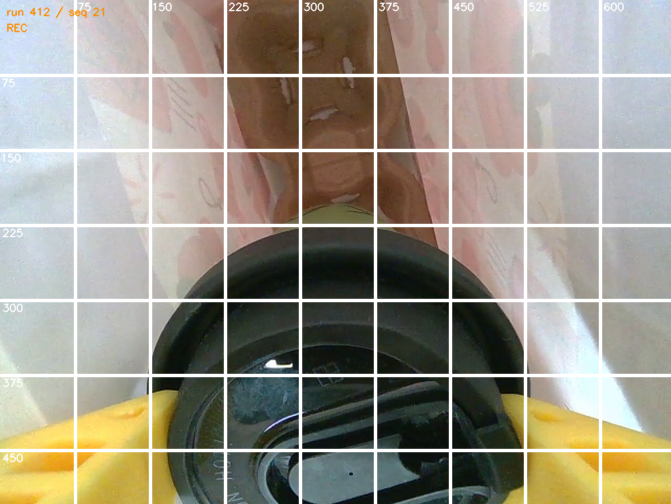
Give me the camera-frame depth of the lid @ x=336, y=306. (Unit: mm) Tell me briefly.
Roughly 73 mm.

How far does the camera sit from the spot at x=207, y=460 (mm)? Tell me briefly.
82 mm from the camera.

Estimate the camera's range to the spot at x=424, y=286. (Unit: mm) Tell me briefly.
Maybe 83 mm.

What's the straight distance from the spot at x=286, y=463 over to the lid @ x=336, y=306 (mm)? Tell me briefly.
Roughly 35 mm.

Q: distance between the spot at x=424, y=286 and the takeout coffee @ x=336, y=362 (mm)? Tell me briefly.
Estimated: 24 mm.

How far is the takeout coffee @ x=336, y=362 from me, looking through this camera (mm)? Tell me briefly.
Close to 74 mm.

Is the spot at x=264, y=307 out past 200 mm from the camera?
no

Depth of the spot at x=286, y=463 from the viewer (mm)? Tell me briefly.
That's 81 mm.

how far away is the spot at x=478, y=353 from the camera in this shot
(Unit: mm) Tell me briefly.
The spot at x=478, y=353 sits about 81 mm away.

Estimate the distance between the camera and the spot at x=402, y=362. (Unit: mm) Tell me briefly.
72 mm from the camera.

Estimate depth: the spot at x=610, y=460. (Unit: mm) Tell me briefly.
The camera is 71 mm from the spot at x=610, y=460.

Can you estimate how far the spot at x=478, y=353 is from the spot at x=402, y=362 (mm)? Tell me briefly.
About 19 mm.

